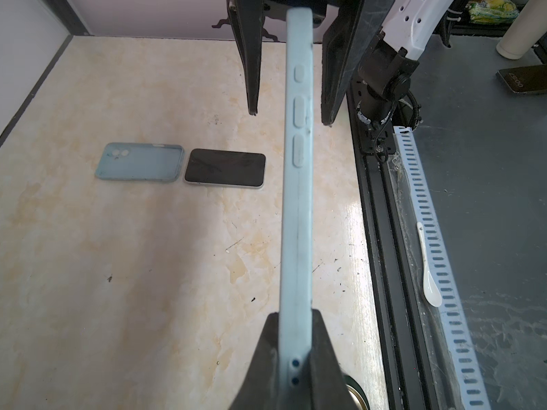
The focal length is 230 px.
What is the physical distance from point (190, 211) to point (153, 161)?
13.2 centimetres

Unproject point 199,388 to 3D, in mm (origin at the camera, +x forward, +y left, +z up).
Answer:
(319, 96, -226)

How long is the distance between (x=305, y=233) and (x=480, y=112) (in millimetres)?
650

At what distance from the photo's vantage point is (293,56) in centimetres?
8.5

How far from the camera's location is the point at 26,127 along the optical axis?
19.97 inches

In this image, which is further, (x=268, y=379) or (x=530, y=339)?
(x=530, y=339)

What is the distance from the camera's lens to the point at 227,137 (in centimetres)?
48.2

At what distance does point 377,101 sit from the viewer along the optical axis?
421 millimetres

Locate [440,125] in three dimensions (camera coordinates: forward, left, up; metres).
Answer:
(0.472, -0.367, 0.163)

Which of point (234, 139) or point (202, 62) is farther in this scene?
point (202, 62)

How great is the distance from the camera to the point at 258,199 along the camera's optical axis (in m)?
0.423

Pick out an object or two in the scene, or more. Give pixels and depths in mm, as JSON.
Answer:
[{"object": "bare phone", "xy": [224, 171], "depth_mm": 440}, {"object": "pale blue phone case", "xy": [298, 213], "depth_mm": 77}]

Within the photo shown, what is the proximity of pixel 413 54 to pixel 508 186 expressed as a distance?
31.0cm

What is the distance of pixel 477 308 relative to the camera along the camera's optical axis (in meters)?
0.334

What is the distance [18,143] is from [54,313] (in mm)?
346

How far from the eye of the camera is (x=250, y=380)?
63 millimetres

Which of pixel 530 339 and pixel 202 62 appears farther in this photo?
pixel 202 62

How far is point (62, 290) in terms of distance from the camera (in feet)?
1.233
